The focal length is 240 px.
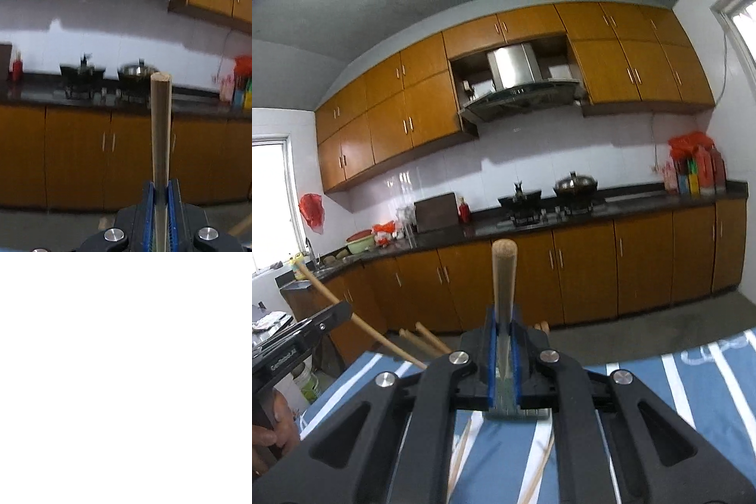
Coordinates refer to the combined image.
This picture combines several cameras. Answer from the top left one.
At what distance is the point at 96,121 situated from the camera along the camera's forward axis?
1.389 m

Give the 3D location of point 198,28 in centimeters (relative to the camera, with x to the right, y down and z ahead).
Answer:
(60.1, -84.8, 191.2)

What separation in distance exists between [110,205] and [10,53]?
1.340 m

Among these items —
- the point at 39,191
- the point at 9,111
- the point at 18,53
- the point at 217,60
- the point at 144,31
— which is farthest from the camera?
the point at 217,60

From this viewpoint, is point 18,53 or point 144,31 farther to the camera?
point 144,31

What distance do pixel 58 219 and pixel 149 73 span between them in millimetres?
1121

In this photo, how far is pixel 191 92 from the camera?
6.694ft

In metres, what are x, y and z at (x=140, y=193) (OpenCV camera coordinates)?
(0.088, 0.451, 1.578)

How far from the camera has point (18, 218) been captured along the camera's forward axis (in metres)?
1.390

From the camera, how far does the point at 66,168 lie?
1.432 meters

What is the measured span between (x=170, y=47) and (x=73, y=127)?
42.41 inches

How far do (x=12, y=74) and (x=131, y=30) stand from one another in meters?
0.982

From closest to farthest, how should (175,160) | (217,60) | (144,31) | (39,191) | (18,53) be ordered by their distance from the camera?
(39,191) → (175,160) → (18,53) → (144,31) → (217,60)

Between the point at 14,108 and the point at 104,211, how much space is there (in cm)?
89.3

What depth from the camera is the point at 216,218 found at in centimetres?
161.1

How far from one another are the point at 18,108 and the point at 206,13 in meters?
1.480

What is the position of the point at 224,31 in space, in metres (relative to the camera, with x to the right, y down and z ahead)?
(0.876, -0.868, 1.962)

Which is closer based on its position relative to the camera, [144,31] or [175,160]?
[175,160]

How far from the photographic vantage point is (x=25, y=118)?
1.302m

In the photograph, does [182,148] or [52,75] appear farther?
[52,75]

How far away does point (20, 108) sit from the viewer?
1280 mm

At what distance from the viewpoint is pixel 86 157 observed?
143.5cm

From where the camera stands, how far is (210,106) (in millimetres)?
1802
